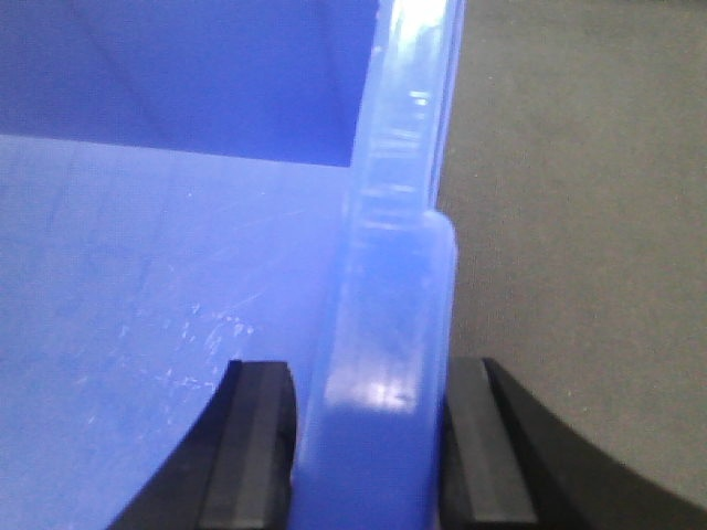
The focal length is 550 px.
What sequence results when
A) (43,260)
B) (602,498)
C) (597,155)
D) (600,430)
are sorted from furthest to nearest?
(597,155), (600,430), (43,260), (602,498)

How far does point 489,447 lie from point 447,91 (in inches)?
2.89

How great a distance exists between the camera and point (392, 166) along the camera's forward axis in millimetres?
111

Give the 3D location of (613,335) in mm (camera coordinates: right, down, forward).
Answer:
(215, 72, 453)

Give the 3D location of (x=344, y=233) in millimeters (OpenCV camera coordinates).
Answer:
(-2, -3, 106)

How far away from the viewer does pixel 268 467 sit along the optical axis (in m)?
0.081

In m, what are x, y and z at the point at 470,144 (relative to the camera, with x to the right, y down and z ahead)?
(0.124, -0.109, 0.577)

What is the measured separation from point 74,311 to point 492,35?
0.578m

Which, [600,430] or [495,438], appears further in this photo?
[600,430]

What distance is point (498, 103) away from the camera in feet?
1.999

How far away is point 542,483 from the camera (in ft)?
0.242

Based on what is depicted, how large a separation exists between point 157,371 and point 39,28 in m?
0.164

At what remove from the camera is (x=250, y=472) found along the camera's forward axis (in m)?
0.079

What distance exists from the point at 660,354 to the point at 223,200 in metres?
0.365

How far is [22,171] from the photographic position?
314 mm

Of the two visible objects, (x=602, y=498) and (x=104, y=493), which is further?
(x=104, y=493)

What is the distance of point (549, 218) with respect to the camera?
0.521 meters

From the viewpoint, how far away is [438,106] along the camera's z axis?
4.60 inches

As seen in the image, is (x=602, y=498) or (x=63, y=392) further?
(x=63, y=392)

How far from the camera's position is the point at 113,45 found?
0.245 meters

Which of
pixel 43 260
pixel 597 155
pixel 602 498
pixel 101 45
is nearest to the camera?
pixel 602 498

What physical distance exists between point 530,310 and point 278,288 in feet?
0.883

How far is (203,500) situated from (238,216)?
0.767ft
